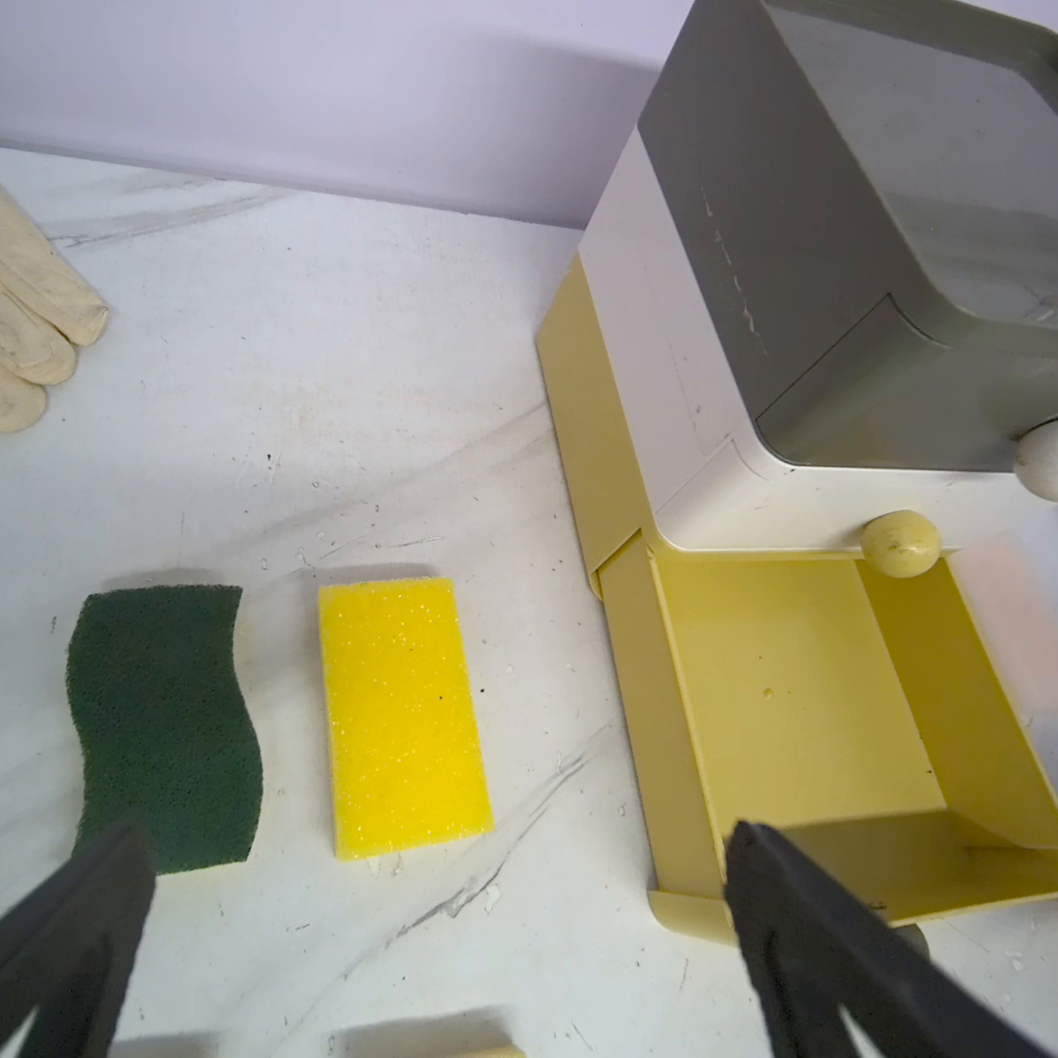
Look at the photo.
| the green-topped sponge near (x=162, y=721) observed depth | 24.9 cm |
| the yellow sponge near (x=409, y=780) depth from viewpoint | 26.4 cm |
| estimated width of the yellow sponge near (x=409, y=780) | 6.7 cm |
